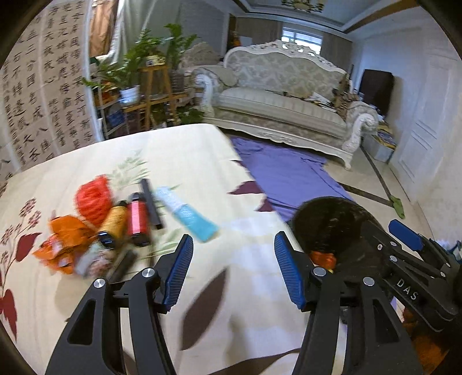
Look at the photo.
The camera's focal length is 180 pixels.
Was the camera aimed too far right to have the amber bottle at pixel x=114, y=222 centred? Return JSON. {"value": "yes"}
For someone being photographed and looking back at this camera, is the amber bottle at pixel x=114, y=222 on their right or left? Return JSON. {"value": "right"}
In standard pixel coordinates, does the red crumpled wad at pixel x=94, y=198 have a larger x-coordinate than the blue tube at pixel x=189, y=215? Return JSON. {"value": "no"}
